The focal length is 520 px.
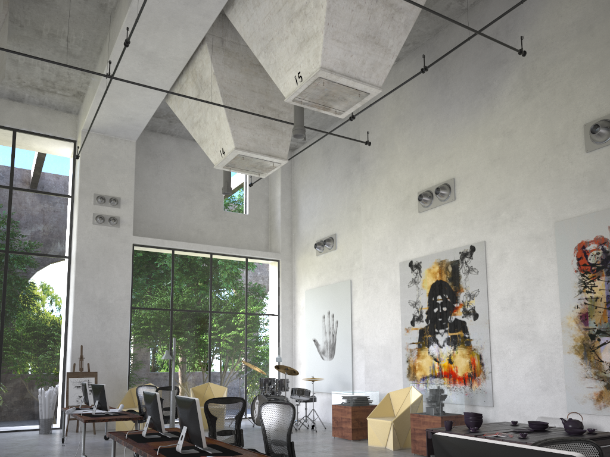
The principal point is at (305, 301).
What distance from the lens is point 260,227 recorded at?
1718 cm

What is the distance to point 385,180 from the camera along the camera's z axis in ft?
40.3

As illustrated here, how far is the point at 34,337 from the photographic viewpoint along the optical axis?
981 inches

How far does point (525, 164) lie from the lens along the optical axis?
902 centimetres

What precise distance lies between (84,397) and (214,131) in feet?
20.0

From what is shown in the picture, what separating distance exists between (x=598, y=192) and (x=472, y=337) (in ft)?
10.7

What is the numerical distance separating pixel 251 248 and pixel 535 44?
1013 cm

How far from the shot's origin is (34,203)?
102 feet

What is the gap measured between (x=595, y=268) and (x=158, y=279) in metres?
28.6

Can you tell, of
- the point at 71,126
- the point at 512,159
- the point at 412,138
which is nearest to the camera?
the point at 512,159

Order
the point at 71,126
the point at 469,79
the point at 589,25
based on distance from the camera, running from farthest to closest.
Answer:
the point at 71,126
the point at 469,79
the point at 589,25

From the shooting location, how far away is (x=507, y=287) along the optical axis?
9193mm

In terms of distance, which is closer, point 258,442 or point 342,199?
point 258,442

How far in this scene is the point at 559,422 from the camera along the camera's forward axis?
7517 millimetres

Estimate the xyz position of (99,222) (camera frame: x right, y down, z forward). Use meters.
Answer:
(-5.41, -2.06, 13.75)

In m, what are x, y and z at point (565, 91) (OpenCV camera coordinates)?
(4.21, -3.38, 8.45)

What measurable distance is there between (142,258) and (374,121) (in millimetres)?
23228

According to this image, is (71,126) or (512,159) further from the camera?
(71,126)

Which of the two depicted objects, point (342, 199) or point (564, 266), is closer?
point (564, 266)

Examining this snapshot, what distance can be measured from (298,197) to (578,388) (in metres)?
10.8

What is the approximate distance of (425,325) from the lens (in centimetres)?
1085

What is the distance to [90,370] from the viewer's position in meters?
13.3

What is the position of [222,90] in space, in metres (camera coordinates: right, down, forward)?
(-1.62, -4.13, 10.25)
